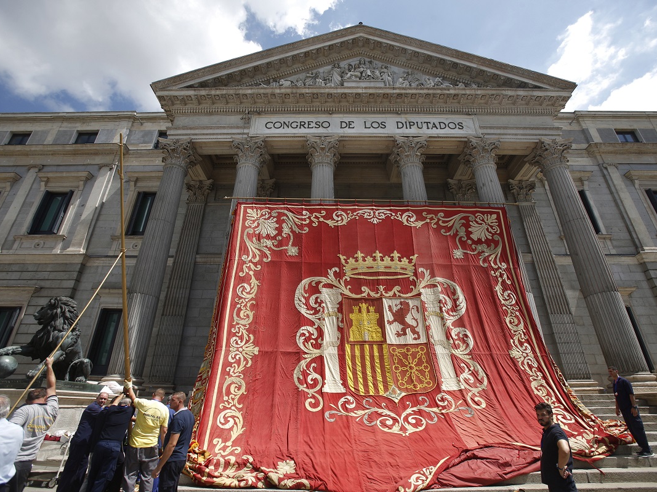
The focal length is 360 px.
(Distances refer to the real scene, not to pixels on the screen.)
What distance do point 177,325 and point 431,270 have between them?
10063 mm

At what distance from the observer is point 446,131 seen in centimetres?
1407

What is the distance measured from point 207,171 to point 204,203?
153 cm

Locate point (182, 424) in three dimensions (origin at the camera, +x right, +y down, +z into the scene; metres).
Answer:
(-1.82, 2.24, 4.52)

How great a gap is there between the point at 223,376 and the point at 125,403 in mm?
2742

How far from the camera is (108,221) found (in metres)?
17.0

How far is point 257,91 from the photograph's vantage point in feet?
47.4

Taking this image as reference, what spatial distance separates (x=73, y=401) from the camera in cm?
811

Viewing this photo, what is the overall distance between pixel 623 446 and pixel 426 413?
3374 mm

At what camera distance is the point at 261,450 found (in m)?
6.18

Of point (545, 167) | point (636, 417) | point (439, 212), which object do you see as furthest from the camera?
point (545, 167)

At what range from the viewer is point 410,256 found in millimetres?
9806

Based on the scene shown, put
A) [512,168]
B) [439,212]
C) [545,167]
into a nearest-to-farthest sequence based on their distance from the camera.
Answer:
[439,212], [545,167], [512,168]

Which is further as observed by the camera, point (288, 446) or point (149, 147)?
point (149, 147)

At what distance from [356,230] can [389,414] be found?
5043 mm

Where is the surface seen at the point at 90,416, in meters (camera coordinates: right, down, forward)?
(-2.98, 2.14, 4.54)

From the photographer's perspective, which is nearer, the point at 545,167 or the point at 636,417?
the point at 636,417

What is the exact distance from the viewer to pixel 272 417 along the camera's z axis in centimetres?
681

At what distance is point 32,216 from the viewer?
17.0 meters

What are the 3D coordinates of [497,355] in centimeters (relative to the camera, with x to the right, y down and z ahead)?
(391, 253, 823)

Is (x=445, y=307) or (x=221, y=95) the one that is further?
(x=221, y=95)

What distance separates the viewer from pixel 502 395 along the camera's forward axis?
7.46 meters

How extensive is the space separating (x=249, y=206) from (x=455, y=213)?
6130mm
